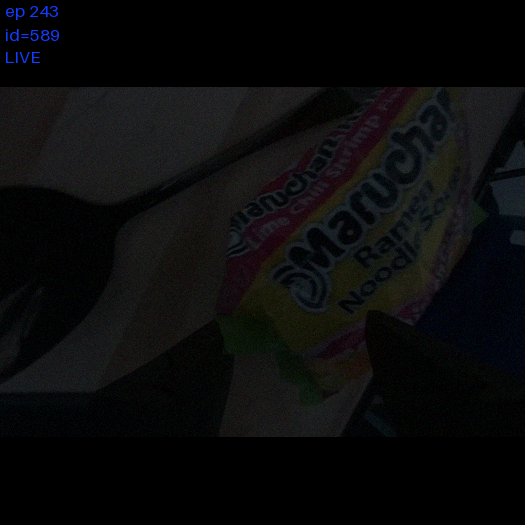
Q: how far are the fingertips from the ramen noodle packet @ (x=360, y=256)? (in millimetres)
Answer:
~30 mm.
